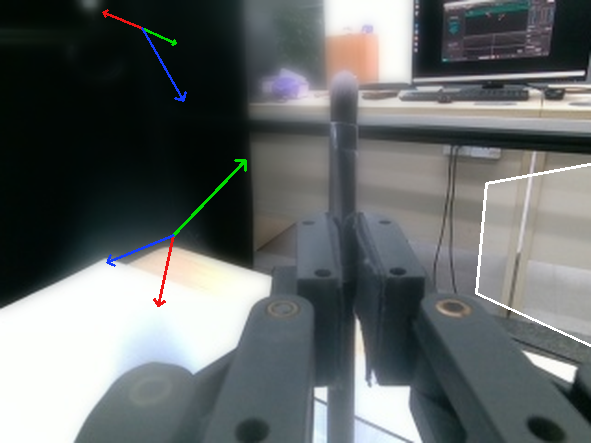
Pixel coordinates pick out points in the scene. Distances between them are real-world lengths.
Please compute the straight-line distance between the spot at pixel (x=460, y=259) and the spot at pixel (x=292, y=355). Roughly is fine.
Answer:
1.7 metres.
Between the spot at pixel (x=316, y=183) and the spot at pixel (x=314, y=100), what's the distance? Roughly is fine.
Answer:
0.3 metres.
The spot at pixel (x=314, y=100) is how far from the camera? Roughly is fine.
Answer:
1.7 metres.
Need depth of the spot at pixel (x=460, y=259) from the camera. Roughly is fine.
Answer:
1.6 metres.
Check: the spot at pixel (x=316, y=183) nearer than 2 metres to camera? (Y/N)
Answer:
Y.
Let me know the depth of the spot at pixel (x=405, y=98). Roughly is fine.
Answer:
1.5 metres.
